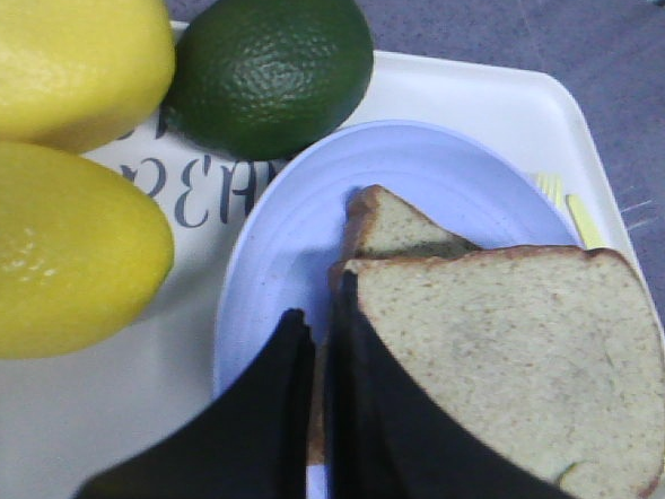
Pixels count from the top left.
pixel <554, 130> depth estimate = 378 mm.
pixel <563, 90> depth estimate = 376 mm.
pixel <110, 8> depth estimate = 160 mm.
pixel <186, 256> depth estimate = 213 mm.
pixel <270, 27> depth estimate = 190 mm.
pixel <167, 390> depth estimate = 197 mm.
